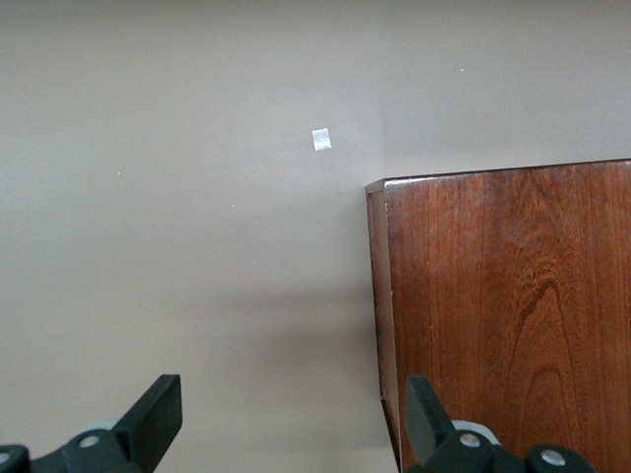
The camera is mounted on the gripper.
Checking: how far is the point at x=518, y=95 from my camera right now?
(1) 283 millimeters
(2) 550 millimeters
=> (2)
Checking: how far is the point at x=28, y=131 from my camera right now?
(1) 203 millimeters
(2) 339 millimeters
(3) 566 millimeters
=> (3)
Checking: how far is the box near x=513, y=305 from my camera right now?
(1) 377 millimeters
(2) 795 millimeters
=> (1)
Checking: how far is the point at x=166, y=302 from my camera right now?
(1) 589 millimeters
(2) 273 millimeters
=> (1)
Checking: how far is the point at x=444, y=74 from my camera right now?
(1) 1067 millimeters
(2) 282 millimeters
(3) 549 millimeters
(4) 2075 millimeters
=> (3)
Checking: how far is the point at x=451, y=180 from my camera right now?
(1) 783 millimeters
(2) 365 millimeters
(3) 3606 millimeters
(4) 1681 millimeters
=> (2)
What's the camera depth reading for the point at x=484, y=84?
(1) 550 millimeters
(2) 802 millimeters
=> (1)
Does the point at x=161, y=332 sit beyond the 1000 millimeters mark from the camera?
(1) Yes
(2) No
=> (2)
